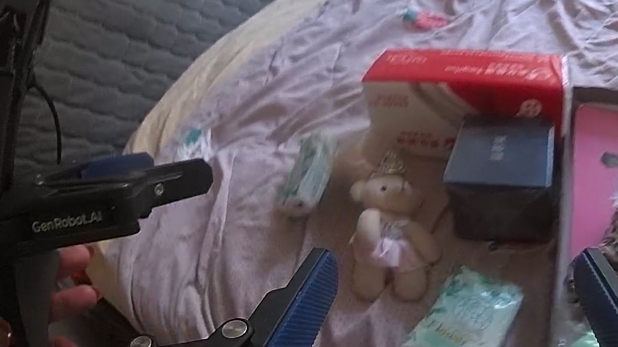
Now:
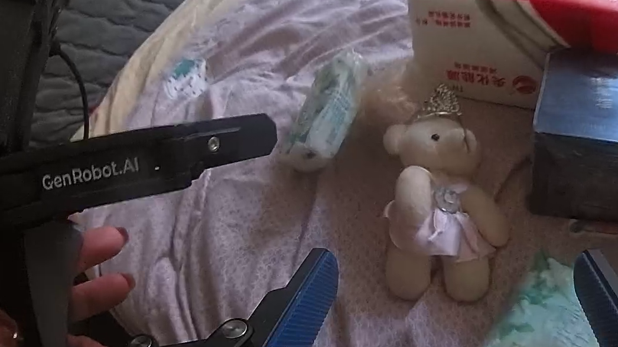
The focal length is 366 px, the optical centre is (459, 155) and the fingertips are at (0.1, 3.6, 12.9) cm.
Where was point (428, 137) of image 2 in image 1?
[378, 189]
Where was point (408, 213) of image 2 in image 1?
[365, 240]
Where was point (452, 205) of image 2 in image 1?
[396, 234]
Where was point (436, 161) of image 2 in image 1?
[384, 205]
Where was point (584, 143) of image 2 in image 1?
[477, 186]
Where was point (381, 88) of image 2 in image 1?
[347, 154]
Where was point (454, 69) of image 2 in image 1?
[401, 136]
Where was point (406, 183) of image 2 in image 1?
[364, 221]
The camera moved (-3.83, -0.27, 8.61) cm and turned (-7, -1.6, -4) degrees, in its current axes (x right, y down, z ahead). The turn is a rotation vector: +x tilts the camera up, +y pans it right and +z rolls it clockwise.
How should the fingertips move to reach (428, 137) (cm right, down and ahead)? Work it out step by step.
In image 1: (378, 189)
Lens distortion: small
With the camera's turn undone = (378, 189) rotated by (7, 1.6, 4) degrees = (388, 139)
Shift in x = 388 - 428 = -40 px
Pixels from centre = 388 - 459 = -71 px
Depth = (focal length * move right - pixels from centre * move ahead) / shift = (366 * (-3.83) - (-71) * 8.61) / (-40) = (-1401.78 - (-611.31)) / (-40) = -790.47 / (-40) = 19.8 cm
Right of the camera = (x - centre x) * depth / focal length = (428 - 459) * 19.8 / 366 = -1.7 cm
Down from the camera = (y - centre y) * depth / focal length = (137 - 155) * 19.8 / 366 = -1.0 cm
Offset = (right, down, depth) - fingertips = (-1.7, -1.0, 19.8) - (0.1, 3.6, 12.9) = (-1.8, -4.6, 6.9) cm
Between the fingers? no
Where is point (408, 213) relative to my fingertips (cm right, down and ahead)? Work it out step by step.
In image 1: (365, 240)
Lens distortion: too large to triangulate
Depth ~ 17.1 cm
Right of the camera = (x - centre x) * depth / focal length = (408 - 459) * 17.1 / 366 = -2.4 cm
Down from the camera = (y - centre y) * depth / focal length = (213 - 155) * 17.1 / 366 = 2.7 cm
Offset = (right, down, depth) - fingertips = (-2.4, 2.7, 17.1) - (0.1, 3.6, 12.9) = (-2.5, -0.9, 4.2) cm
Between the fingers? no
